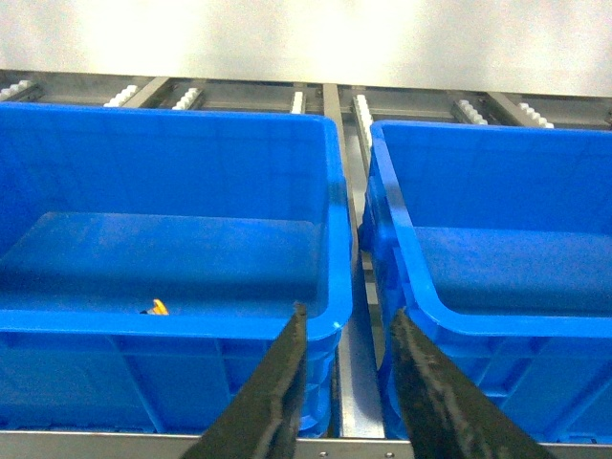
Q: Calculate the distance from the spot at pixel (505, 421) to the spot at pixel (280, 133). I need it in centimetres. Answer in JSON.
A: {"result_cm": 44.4}
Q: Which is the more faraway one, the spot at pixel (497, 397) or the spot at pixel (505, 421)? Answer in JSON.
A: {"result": "spot at pixel (497, 397)"}
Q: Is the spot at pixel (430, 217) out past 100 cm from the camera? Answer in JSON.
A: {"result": false}
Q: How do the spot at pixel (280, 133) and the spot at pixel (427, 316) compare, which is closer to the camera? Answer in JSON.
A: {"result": "spot at pixel (427, 316)"}
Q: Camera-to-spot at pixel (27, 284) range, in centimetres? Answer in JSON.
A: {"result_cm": 46.6}
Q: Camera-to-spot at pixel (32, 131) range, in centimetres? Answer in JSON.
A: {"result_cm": 48.0}
